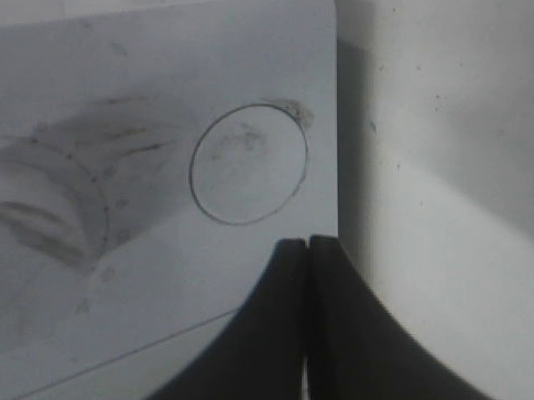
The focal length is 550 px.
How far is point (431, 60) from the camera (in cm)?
14.7
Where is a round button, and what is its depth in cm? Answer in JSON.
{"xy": [249, 164], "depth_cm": 15.3}
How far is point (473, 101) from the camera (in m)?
0.136
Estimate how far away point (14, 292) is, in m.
0.116
